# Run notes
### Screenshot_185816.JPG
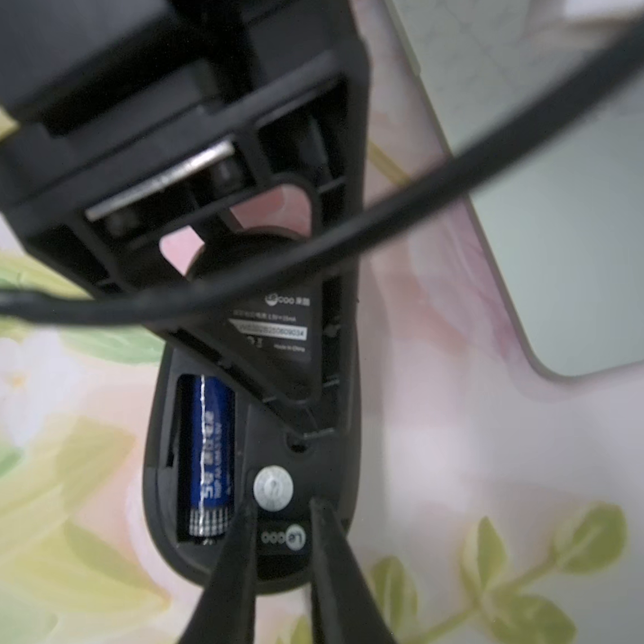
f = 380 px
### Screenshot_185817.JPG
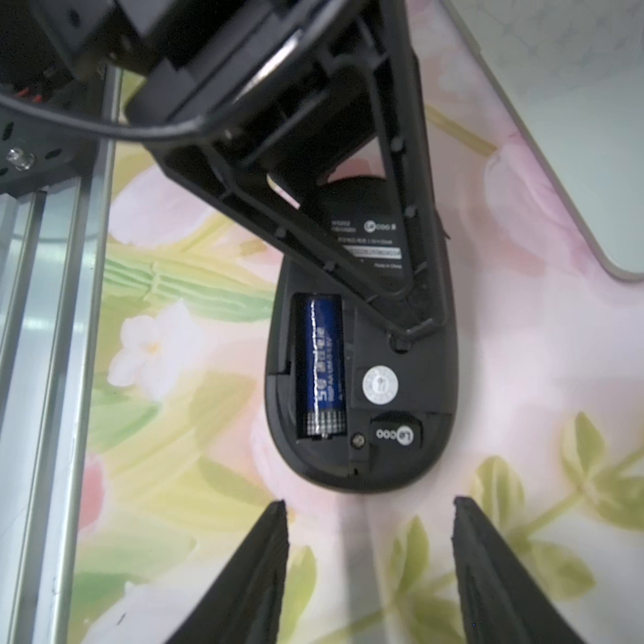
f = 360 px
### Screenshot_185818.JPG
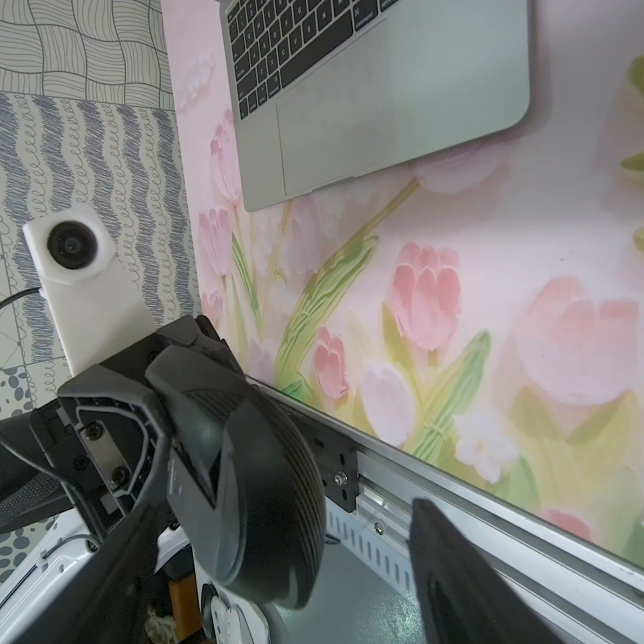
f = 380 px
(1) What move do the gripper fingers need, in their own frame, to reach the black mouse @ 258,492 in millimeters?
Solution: left by 6, then up by 8, then forward by 2
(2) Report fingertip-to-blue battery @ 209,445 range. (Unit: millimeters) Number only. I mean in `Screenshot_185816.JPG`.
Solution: 27
